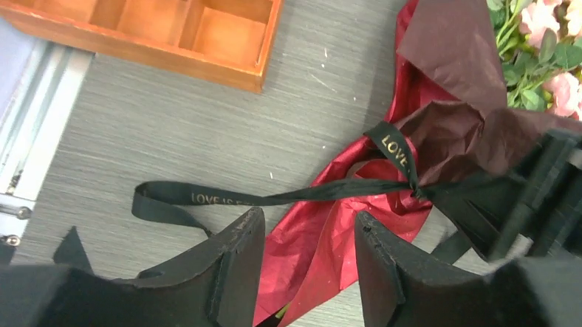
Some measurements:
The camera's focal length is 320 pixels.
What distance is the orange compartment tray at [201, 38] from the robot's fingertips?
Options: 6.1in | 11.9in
11.9in
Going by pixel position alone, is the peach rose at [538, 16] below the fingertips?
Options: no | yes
no
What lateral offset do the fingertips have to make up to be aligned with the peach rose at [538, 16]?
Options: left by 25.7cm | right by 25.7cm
right by 25.7cm
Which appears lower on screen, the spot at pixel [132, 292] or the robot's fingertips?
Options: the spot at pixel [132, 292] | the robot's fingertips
the spot at pixel [132, 292]
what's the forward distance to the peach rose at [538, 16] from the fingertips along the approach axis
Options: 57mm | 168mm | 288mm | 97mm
288mm
